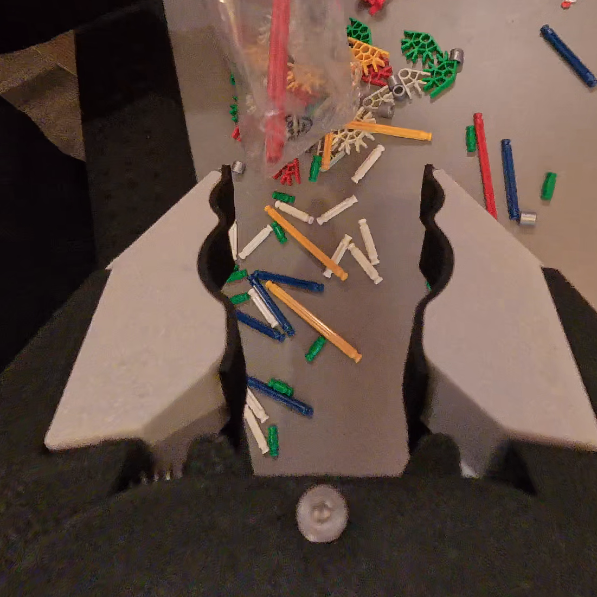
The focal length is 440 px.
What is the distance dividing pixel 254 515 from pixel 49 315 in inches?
12.30

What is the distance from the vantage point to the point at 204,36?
36.8 cm

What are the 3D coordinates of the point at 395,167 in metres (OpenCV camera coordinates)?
(0.070, -0.097, 0.298)

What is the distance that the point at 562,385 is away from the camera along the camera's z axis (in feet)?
0.228

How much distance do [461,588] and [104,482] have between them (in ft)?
0.143

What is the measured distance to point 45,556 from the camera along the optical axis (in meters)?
0.054

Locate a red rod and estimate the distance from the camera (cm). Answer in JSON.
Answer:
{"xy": [280, 29], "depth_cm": 11.6}

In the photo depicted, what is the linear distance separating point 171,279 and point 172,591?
0.171 feet

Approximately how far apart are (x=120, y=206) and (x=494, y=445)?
356 mm

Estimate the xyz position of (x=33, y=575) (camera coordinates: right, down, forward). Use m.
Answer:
(-0.027, 0.027, 0.053)

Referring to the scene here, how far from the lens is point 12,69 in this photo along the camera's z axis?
1.882 metres

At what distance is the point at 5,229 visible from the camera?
29.3 centimetres

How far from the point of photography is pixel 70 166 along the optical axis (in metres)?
0.377

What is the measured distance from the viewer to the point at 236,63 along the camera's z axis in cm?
12.0

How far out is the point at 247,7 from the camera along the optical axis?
109 millimetres
